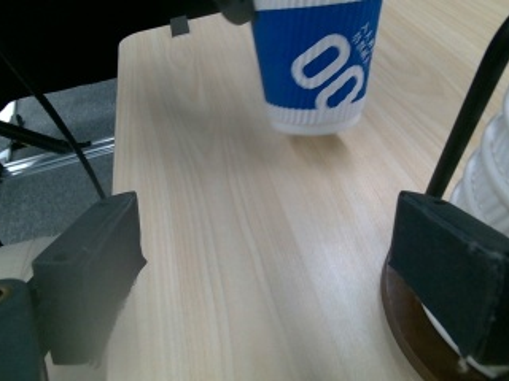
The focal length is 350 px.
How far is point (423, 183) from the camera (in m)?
0.209
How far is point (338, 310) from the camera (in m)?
0.167
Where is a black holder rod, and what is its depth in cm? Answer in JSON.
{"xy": [489, 88], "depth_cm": 10.2}
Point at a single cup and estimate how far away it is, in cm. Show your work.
Position in the image: (315, 65)
Edges: (260, 67), (369, 67)
Apparent size = 369 - 260 = 109 px
Physical size: about 6.3 cm
Depth = focal length * physical size / apparent size = 350 * 6.3 / 109 = 20.2 cm
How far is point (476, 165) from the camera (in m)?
0.109
